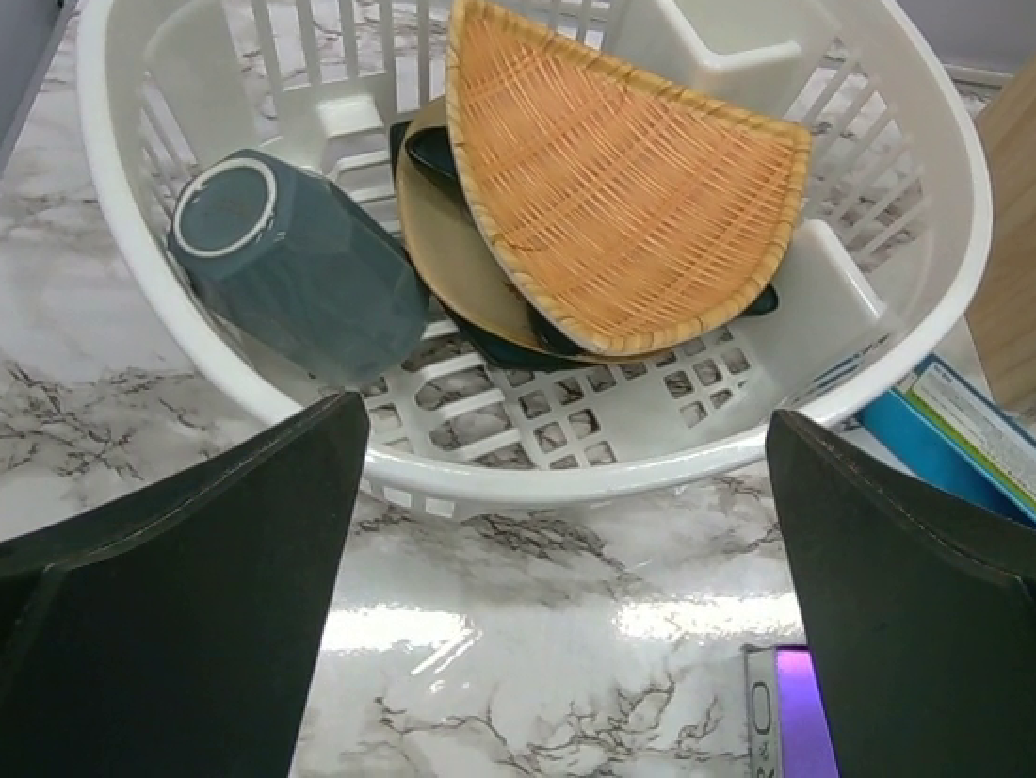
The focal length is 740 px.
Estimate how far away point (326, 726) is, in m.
0.342
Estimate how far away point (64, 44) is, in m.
0.487
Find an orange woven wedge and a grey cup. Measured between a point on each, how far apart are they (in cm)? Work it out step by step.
Orange woven wedge: at (624, 174), depth: about 44.0 cm
Grey cup: at (285, 260), depth: about 29.7 cm
Difference in the image plane: about 15.8 cm
Depth difference = 44.0 - 29.7 = 14.3 cm
Total distance = sqrt(difference in the image plane^2 + depth difference^2) = sqrt(15.8^2 + 14.3^2) = 21.3 cm
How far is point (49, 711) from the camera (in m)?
0.065
